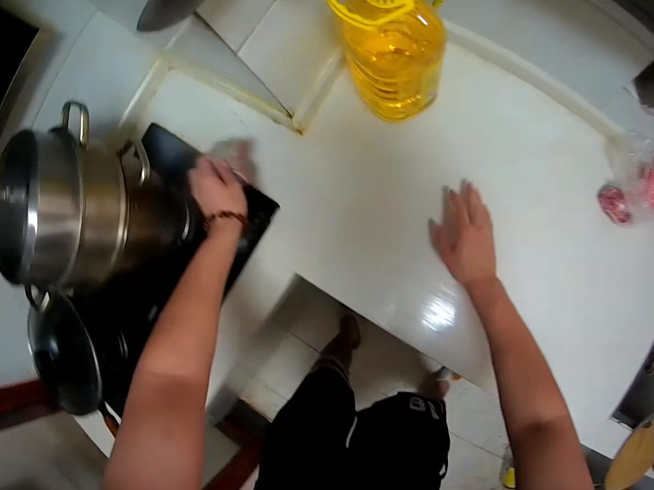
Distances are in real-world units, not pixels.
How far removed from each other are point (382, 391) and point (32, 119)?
159.0 centimetres

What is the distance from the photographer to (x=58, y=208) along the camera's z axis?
330mm

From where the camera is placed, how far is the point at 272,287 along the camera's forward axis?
0.667m

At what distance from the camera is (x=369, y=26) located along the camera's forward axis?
32.8 cm

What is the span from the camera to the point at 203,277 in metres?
0.409

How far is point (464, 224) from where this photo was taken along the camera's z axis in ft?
1.676

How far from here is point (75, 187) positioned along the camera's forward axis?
1.162ft

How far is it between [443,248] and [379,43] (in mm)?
381

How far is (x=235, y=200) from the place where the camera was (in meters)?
0.493

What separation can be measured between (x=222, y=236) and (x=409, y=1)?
399mm

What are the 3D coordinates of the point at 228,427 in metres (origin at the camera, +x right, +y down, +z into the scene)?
(-0.433, 0.863, 1.369)

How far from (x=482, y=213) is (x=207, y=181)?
44.7 cm

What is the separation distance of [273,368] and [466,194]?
3.763 feet

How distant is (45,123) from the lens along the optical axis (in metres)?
0.504

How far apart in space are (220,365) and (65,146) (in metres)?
0.540

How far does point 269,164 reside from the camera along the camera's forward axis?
2.215ft

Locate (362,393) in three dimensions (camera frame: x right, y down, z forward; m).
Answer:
(0.180, 0.698, 1.480)

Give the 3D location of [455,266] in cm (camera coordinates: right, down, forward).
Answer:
(20.0, 3.5, 49.8)
